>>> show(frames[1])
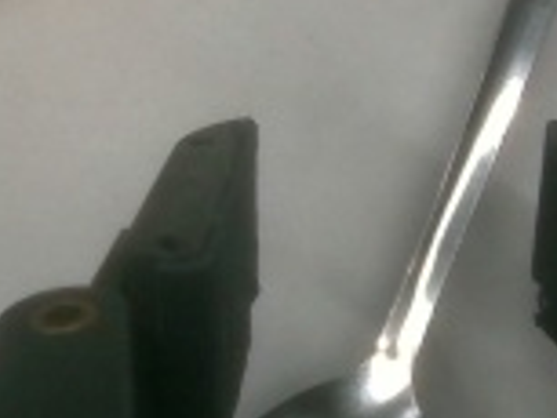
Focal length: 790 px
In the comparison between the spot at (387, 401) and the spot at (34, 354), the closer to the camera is the spot at (34, 354).
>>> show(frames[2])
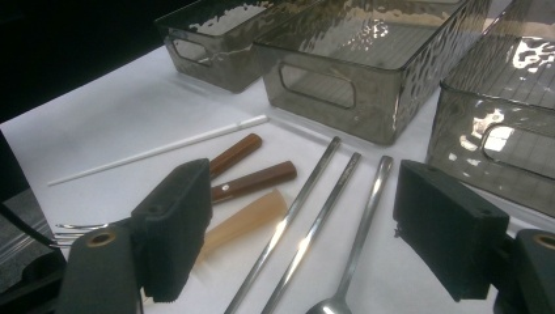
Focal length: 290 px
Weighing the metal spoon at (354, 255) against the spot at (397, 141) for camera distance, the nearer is the metal spoon at (354, 255).
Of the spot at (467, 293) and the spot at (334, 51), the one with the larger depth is the spot at (334, 51).
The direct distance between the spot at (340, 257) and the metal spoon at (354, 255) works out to 1.0 cm.
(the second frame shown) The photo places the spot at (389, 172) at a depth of 23.5 cm.
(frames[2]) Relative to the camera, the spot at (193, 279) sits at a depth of 19.9 cm.
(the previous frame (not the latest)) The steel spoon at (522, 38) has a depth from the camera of 12.4 cm.
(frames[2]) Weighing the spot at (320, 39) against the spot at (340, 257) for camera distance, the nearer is the spot at (340, 257).
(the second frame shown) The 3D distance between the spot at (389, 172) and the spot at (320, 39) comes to 21.1 cm.
